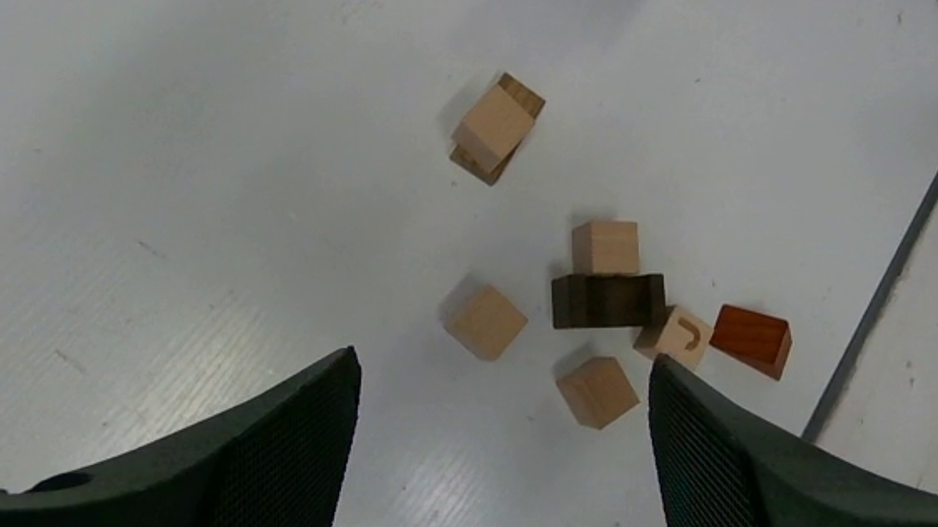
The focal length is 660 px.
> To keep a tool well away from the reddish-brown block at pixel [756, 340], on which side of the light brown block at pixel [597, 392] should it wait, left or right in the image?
Left
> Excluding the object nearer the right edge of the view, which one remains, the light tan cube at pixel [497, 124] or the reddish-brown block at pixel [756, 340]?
The light tan cube
